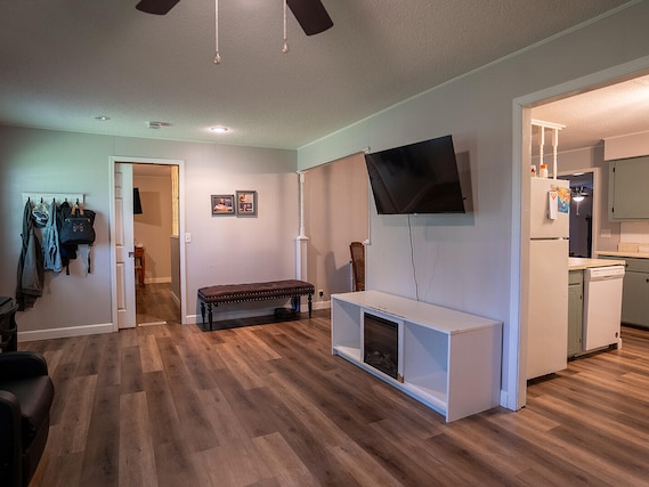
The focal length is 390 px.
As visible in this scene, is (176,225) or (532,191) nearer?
(532,191)

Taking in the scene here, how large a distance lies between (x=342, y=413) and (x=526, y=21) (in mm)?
2650

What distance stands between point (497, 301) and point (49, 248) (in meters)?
4.59

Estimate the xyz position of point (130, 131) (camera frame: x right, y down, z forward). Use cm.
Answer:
(-229, -132, 452)

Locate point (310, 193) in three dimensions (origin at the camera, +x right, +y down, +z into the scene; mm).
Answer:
(-210, -762, 5891)

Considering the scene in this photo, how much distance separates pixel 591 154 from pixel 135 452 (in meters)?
6.40

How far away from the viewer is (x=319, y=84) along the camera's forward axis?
3.08 metres

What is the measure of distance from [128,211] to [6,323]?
8.74ft

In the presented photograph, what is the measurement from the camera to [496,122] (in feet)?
9.04

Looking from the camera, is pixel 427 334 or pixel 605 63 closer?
pixel 605 63

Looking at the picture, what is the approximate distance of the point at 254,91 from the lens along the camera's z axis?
3.21m

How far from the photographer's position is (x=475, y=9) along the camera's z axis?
6.70 ft

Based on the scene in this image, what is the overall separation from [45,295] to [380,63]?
4.38 m

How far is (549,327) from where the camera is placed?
3.22 meters

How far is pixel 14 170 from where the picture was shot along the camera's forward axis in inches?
165

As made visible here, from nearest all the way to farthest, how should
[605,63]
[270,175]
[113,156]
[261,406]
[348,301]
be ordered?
[605,63] → [261,406] → [348,301] → [113,156] → [270,175]

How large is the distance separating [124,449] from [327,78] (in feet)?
9.23

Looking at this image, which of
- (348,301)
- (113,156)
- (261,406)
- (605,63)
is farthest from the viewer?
(113,156)

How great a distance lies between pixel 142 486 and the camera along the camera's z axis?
1.90 m

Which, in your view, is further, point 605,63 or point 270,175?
point 270,175

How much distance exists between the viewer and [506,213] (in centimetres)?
270

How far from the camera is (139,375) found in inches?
132

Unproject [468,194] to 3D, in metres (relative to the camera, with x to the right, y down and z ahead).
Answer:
(1.10, -0.37, 2.99)
